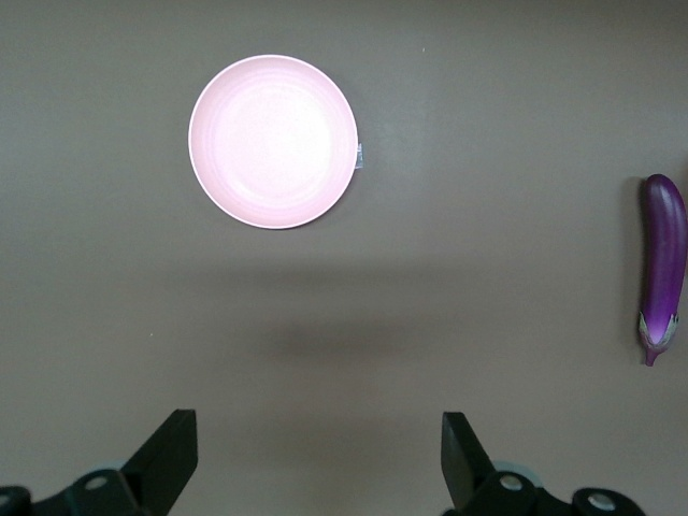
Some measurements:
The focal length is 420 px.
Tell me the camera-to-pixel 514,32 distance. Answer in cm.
About 49.4 cm.
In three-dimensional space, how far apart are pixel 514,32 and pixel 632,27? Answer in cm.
Roughly 14.1 cm in a straight line.
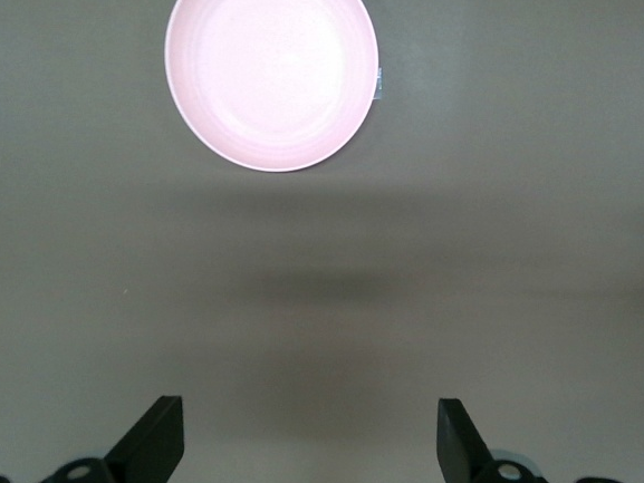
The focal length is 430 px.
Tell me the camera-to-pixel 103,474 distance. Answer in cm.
About 10.5 cm.
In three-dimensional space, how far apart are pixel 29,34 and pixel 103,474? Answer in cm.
Roughly 47.0 cm in a straight line.
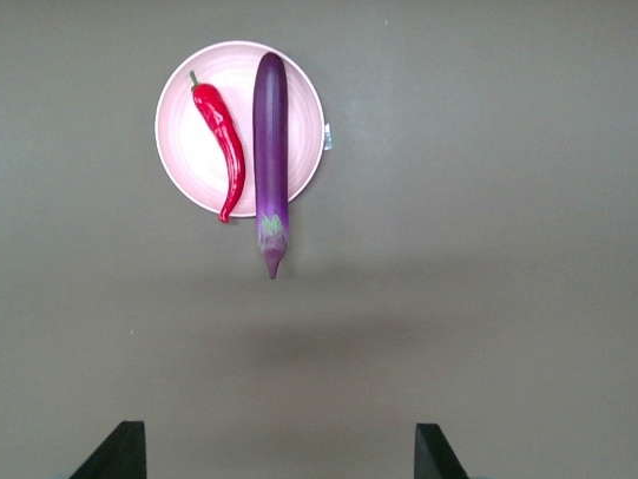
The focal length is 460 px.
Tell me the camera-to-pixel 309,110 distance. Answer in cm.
About 54.1 cm.
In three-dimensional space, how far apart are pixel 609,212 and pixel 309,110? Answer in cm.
Roughly 38.2 cm in a straight line.
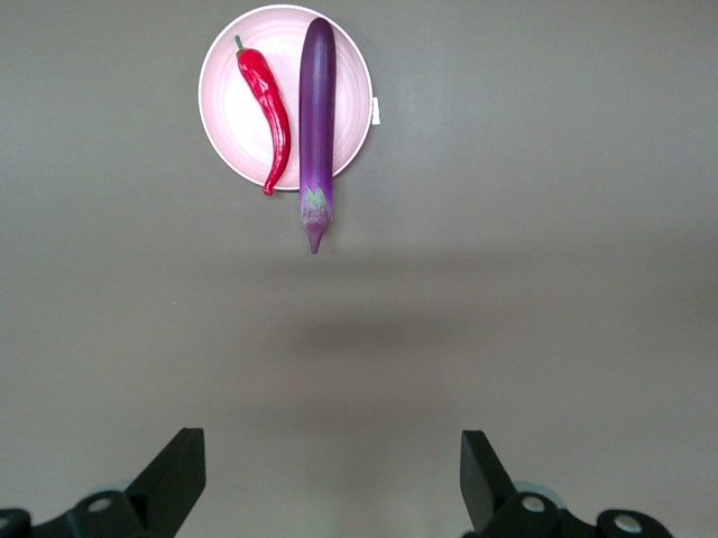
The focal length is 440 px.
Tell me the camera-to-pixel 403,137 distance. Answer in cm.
About 51.8 cm.
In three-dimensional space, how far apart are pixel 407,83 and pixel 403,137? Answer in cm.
Roughly 6.1 cm in a straight line.
